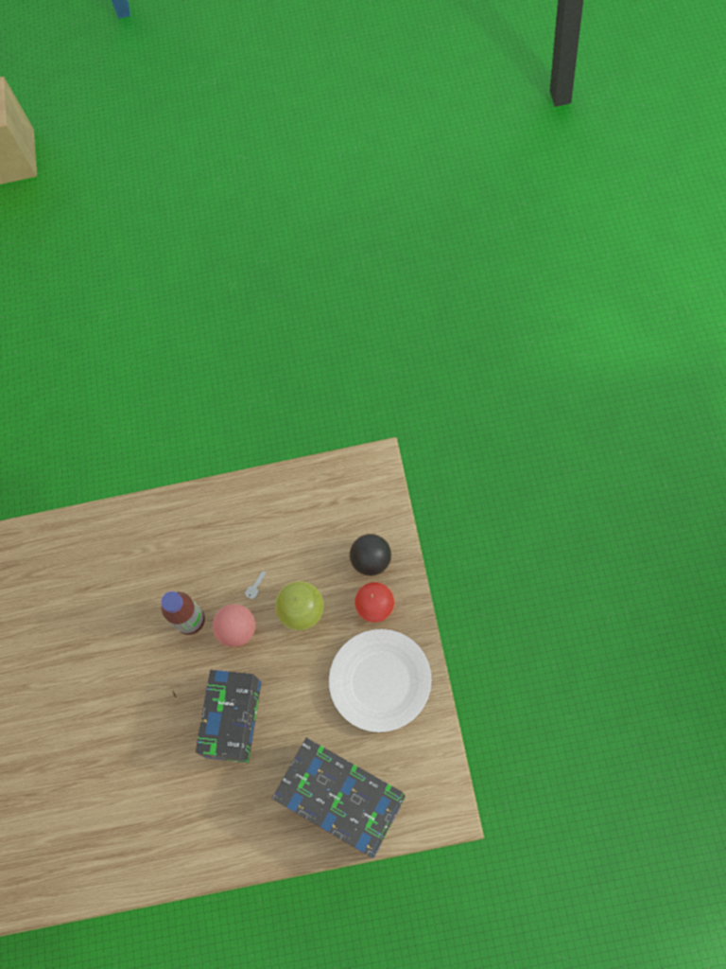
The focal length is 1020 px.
### Depth of the plate located at 380,680 from the viewer in m? Just the number.
1.58

### am i right that the surface at 360,865 is further from camera than the ball located at 233,625
(yes/no)
Yes.

### Please determine how far apart the ball located at 233,625 and the bottle located at 182,612 are. (in m) Just the number.
0.08

### How far from the camera would you say the bottle located at 182,612 is in m? Just the number.
1.56

